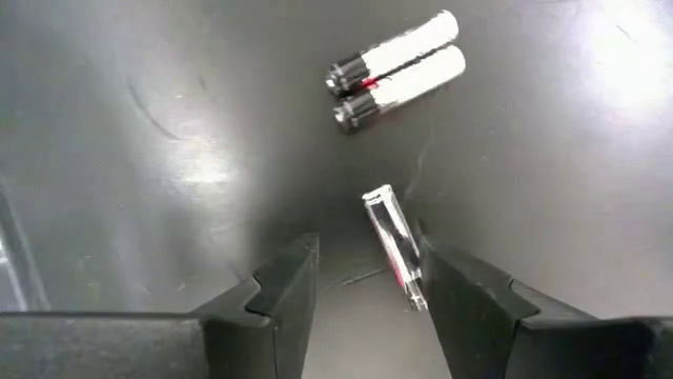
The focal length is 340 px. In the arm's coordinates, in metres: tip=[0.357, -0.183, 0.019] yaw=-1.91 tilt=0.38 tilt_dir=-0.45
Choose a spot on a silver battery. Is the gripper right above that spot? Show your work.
Silver battery: pixel (386, 216)
Where the gripper would land: (366, 247)
Gap right in the picture ≈ 0.006 m
Gap up in the picture ≈ 0.012 m
Picture right, in the arm's axes = (cos(yaw), sin(yaw)) = (cos(-1.91), sin(-1.91)) = (-0.333, -0.943)
Picture up, in the arm's axes = (-sin(yaw), cos(yaw)) = (0.943, -0.333)
Move = gap right · picture right + gap up · picture up = 0.006 · (-0.333, -0.943) + 0.012 · (0.943, -0.333) = (0.009, -0.010) m
Goal = tip + move = (0.357, -0.183) + (0.009, -0.010) = (0.366, -0.193) m
Length of the move = √(0.009² + (-0.010)²) = 0.013 m
Lined up (within 0.02 m)? 0.013 < 0.02, so yes
